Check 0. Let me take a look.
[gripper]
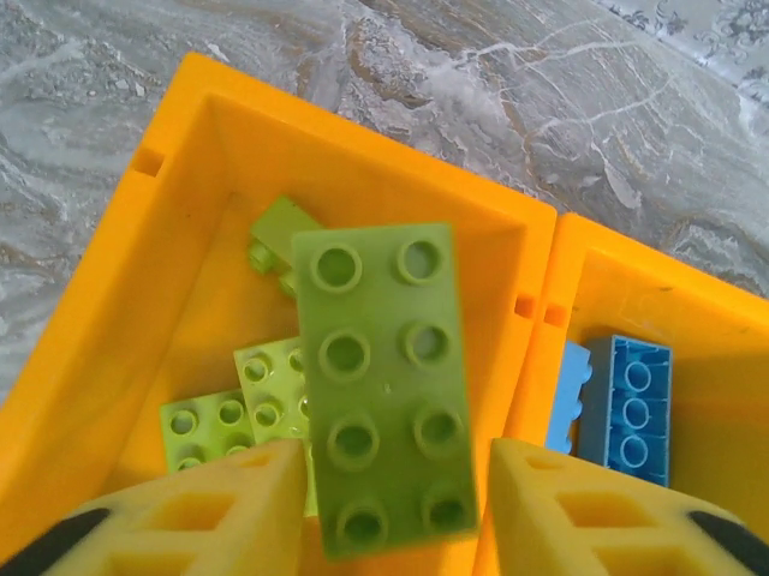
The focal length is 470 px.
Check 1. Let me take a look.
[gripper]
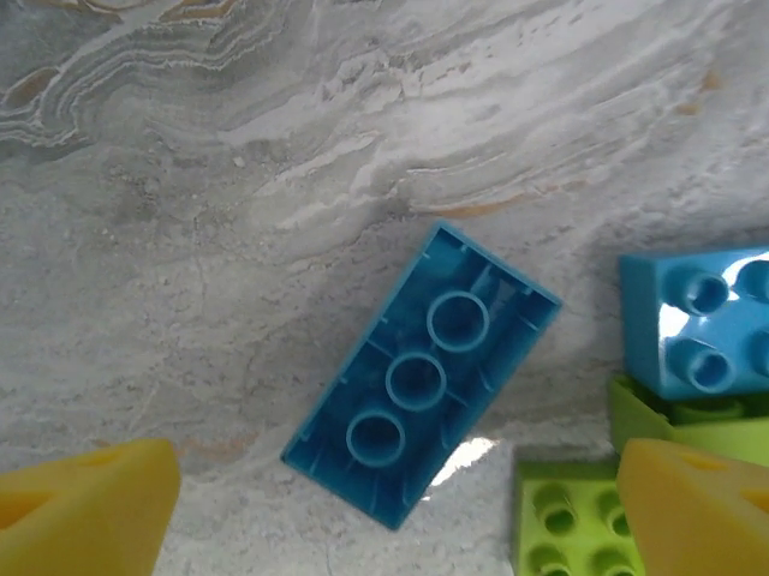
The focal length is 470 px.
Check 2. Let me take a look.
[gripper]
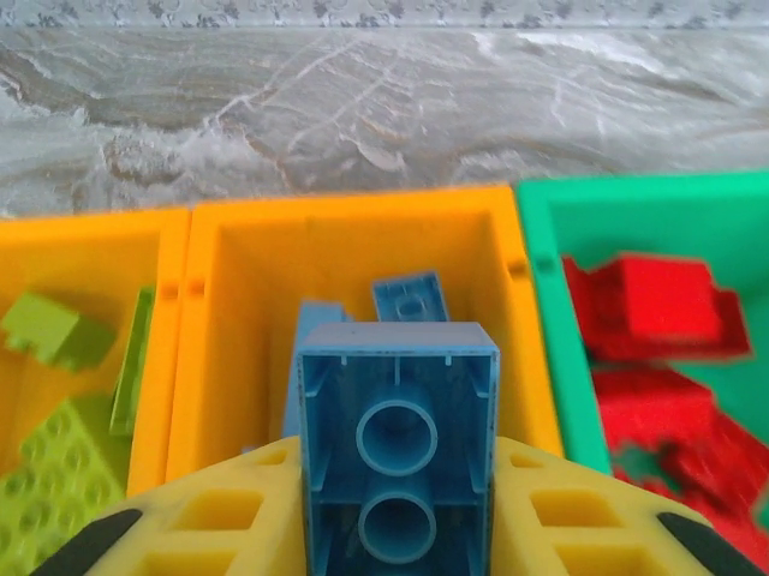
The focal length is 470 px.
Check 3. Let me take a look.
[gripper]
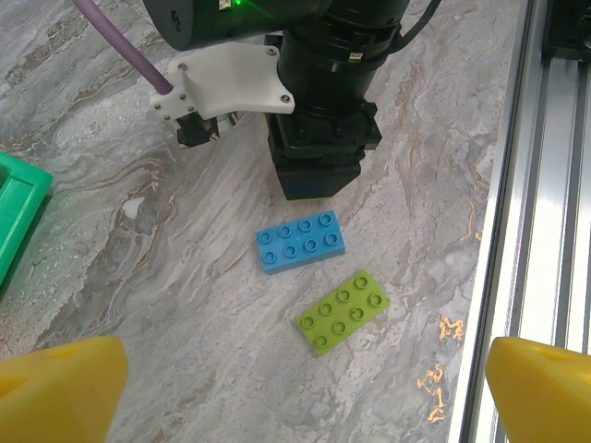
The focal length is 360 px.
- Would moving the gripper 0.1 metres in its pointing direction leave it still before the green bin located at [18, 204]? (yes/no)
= Yes
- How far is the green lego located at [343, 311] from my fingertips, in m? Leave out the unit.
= 0.174
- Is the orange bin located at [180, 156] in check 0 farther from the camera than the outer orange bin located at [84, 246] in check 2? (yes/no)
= No
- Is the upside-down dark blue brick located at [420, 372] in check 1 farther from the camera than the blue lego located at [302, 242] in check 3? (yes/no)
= No
